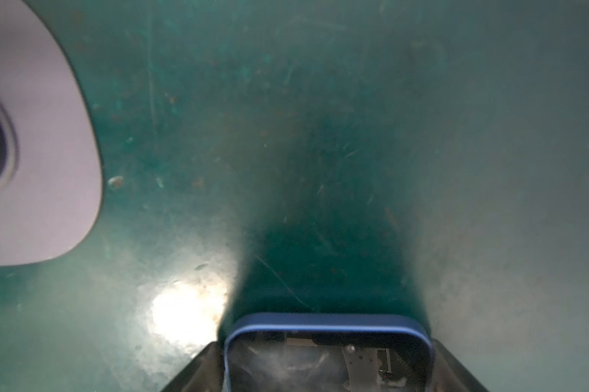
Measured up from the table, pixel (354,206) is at 0mm.
